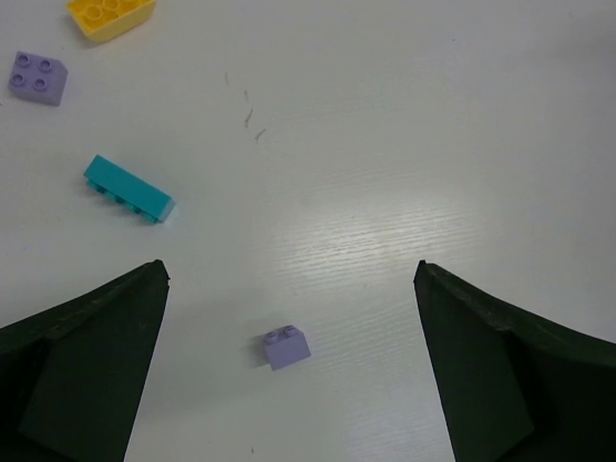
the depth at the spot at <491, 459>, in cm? Around 9.2 cm.
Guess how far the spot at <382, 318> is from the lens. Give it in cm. Around 38.0 cm.
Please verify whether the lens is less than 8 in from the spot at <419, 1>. No.
